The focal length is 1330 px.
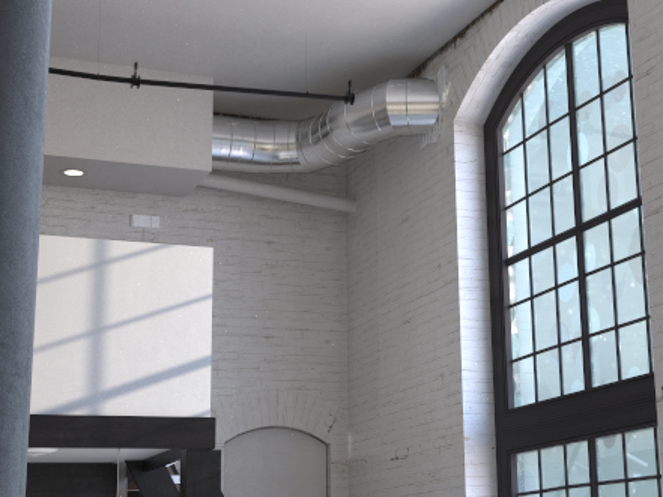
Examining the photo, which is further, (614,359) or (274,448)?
(274,448)

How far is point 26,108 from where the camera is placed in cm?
182

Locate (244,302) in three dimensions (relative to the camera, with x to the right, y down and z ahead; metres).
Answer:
(-0.74, 0.46, 11.73)

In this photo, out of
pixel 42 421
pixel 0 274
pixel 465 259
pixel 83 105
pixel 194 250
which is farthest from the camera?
pixel 83 105

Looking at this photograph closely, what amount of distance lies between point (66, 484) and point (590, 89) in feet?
15.7

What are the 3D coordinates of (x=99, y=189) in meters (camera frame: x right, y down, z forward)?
(-1.93, -0.50, 11.51)

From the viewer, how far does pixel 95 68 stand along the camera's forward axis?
10.8 m

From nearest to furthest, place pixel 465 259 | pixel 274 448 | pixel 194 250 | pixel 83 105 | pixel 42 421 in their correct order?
1. pixel 42 421
2. pixel 194 250
3. pixel 465 259
4. pixel 83 105
5. pixel 274 448

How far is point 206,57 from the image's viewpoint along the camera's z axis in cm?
1076

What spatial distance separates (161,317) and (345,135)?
9.23ft

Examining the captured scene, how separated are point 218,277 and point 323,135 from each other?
1611mm

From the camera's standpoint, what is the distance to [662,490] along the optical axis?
25.5 ft

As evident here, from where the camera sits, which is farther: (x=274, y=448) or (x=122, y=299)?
(x=274, y=448)

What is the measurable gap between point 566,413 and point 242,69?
161 inches

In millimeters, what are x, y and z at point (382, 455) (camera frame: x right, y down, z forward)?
(426, 1697, 11018)

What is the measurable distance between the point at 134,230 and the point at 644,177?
5228 mm

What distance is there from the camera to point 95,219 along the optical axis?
1143 cm

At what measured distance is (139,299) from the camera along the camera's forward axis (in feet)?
28.2

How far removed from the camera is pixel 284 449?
11625 mm

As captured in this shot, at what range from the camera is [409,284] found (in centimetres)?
1075

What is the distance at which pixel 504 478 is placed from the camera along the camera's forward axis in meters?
9.55

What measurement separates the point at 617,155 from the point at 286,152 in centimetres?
365

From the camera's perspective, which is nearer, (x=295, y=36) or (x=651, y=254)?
(x=651, y=254)
